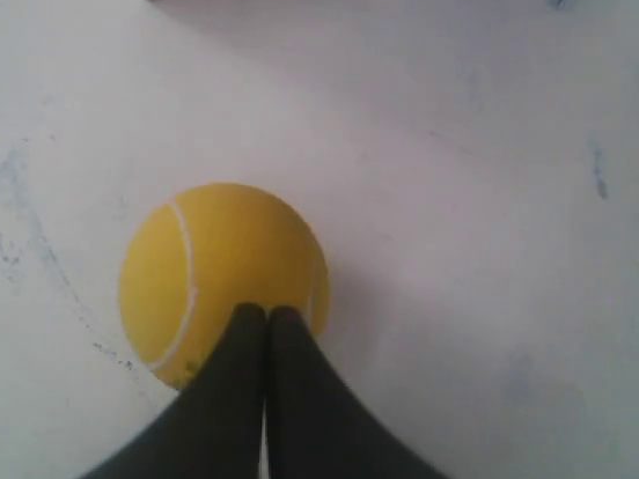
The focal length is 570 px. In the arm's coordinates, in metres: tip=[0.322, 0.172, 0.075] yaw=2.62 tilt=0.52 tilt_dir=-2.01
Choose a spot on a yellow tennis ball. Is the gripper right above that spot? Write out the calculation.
Yellow tennis ball: pixel (223, 245)
Spot straight below the gripper: (270, 328)
Error right in the image ≈ -0.009 m
Error up in the image ≈ 0.021 m
Image right, in the arm's axes = (cos(yaw), sin(yaw)) = (cos(2.62), sin(2.62)) = (-0.867, 0.498)
Image up, in the arm's axes = (-sin(yaw), cos(yaw)) = (-0.498, -0.867)
Move = error right · image right + error up · image up = -0.009 · (-0.867, 0.498) + 0.021 · (-0.498, -0.867) = (-0.003, -0.023) m
Goal = tip + move = (0.322, 0.172) + (-0.003, -0.023) = (0.319, 0.149) m
Distance to move = √((-0.003)² + (-0.023)²) = 0.023 m
Lined up (within 0.02 m)? 0.023 ≥ 0.02, so no
